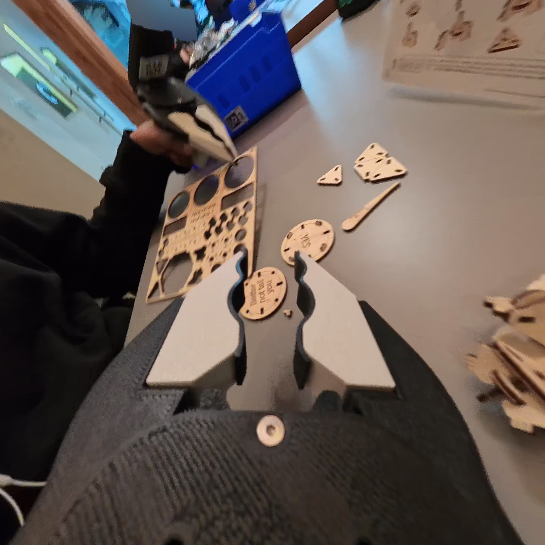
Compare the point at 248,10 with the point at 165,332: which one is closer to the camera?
the point at 165,332
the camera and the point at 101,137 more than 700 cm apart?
nope
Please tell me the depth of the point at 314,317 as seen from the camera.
around 8.4 cm
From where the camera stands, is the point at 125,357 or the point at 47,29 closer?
the point at 125,357
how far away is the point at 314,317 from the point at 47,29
around 214.8 cm
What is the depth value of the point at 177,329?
around 7.9 cm
